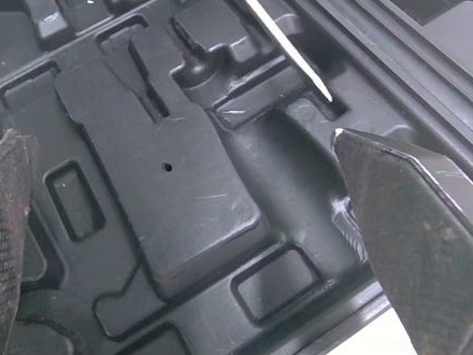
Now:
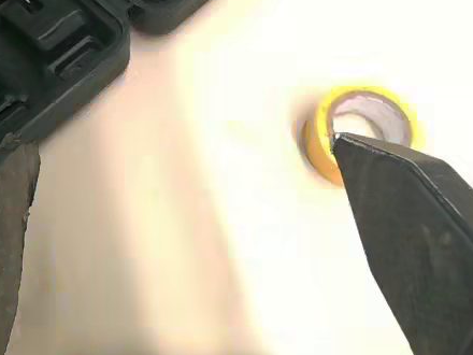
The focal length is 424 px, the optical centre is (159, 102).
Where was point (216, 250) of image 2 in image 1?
out of view
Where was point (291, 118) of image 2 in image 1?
out of view
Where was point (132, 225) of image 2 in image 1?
out of view
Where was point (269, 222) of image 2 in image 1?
out of view
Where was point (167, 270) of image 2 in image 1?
out of view
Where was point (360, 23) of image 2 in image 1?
out of view
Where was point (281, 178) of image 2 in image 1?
out of view
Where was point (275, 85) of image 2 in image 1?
out of view
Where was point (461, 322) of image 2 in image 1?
on the gripper
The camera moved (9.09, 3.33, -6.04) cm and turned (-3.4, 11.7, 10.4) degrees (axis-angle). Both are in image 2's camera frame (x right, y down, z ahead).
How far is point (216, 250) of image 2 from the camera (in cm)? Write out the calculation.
Same point in image 1: out of view, so can't triangulate
Estimated depth ≈ 17.1 cm
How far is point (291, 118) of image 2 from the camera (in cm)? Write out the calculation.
Same point in image 1: out of view, so can't triangulate
Estimated depth ≈ 19.3 cm
